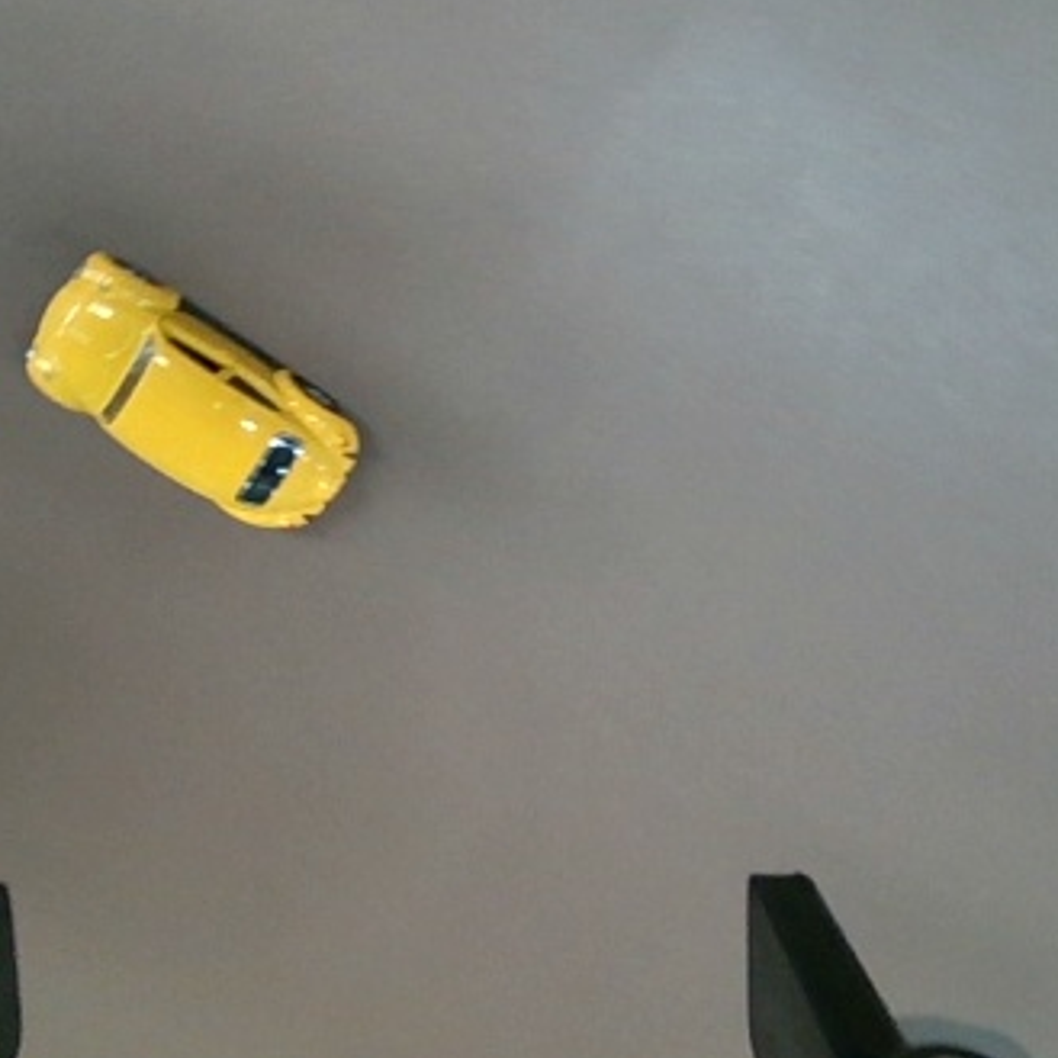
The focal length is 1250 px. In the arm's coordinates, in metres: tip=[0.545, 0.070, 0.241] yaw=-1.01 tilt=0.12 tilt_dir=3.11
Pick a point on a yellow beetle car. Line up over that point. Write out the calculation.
Yellow beetle car: pixel (127, 355)
Going straight down, the gripper lands at: (476, 467)
Error right in the picture ≈ -0.099 m
Error up in the picture ≈ 0.042 m
Picture right, in the arm's axes = (cos(yaw), sin(yaw)) = (cos(-1.01), sin(-1.01)) = (0.532, -0.847)
Picture up, in the arm's axes = (-sin(yaw), cos(yaw)) = (0.847, 0.532)
Move = error right × picture right + error up × picture up = -0.099 × (0.532, -0.847) + 0.042 × (0.847, 0.532) = (-0.017, 0.106) m
New position = tip + move = (0.545, 0.070) + (-0.017, 0.106) = (0.528, 0.176) m
Distance to move = √((-0.017)² + 0.106²) = 0.107 m
Lined up to begin with (within 0.02 m)? 0.107 ≥ 0.02, so no
